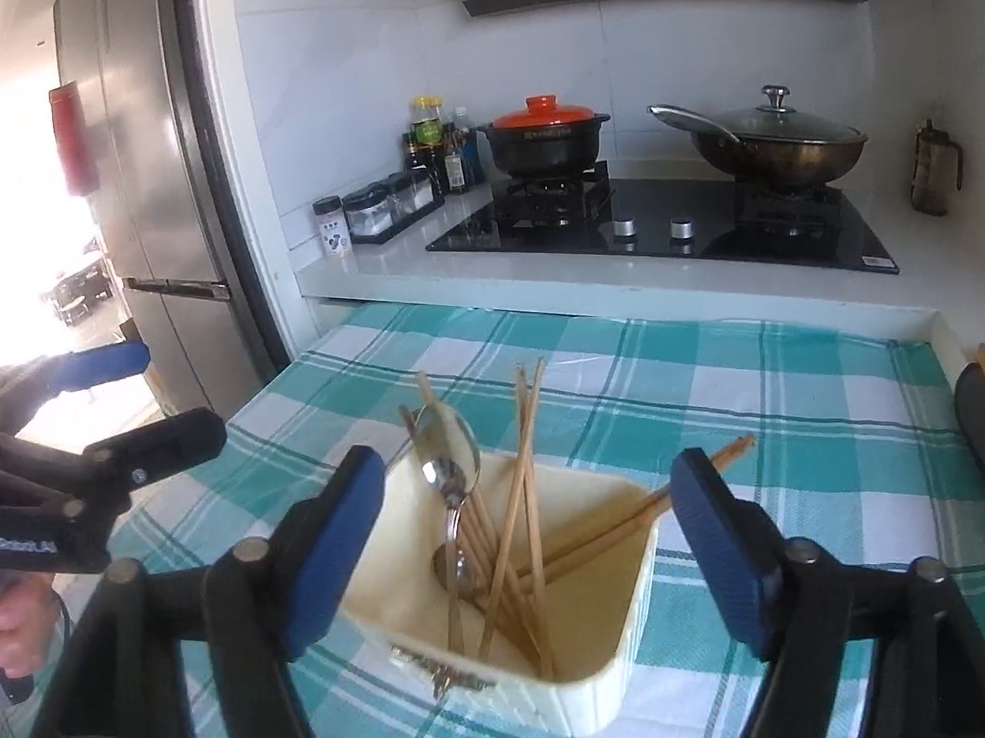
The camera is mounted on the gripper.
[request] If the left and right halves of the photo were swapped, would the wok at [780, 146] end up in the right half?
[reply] no
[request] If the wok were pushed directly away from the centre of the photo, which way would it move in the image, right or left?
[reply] right
